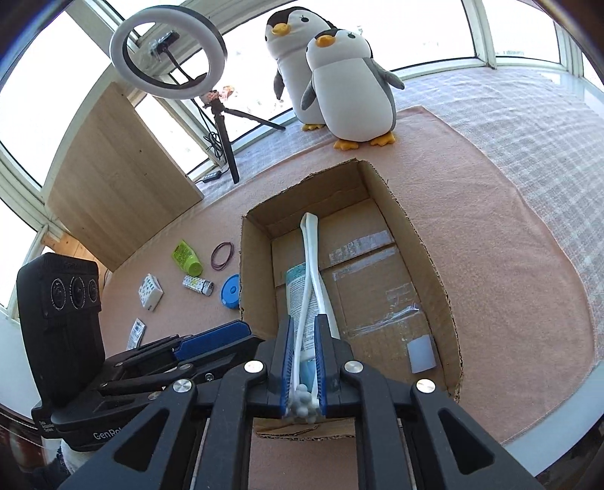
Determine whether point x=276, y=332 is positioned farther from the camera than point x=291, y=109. no
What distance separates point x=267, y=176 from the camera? 16.9 inches
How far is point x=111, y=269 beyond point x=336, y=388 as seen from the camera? 23.4 inches
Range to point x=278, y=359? 3.2 inches
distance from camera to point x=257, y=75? 16.7 inches
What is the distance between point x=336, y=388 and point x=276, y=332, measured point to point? 7.4 inches
